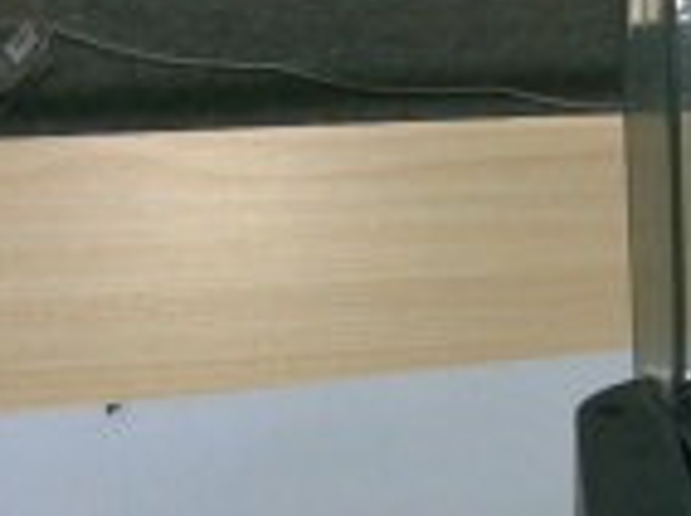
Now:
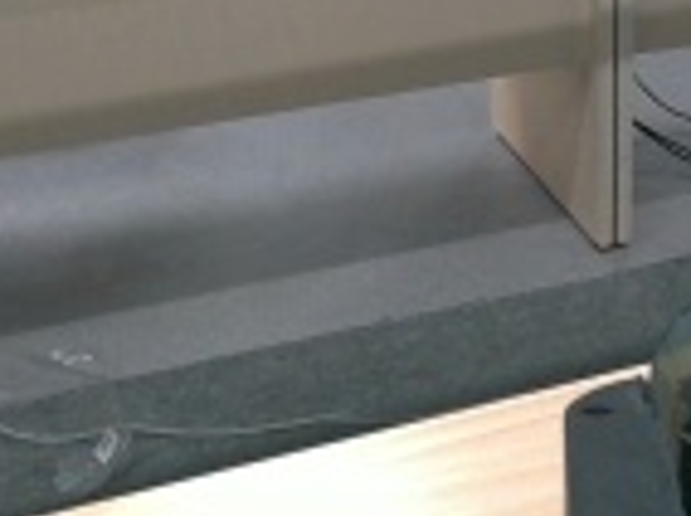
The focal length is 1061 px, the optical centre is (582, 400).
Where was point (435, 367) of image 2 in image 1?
[410, 36]
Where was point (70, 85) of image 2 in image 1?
out of view
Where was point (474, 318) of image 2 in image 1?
out of view
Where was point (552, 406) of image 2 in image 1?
[611, 141]
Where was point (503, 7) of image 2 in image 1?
out of view
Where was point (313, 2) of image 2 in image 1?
out of view
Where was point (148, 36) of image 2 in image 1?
out of view
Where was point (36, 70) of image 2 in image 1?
out of view
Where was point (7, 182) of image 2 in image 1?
out of view
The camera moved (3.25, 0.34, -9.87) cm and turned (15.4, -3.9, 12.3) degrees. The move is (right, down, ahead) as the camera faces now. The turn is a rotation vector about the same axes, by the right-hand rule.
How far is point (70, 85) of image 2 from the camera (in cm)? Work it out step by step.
Match in image 1: out of view, so can't triangulate
Depth: about 136.7 cm
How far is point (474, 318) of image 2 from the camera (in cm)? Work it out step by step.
Match in image 1: out of view, so can't triangulate
Depth: about 164.2 cm
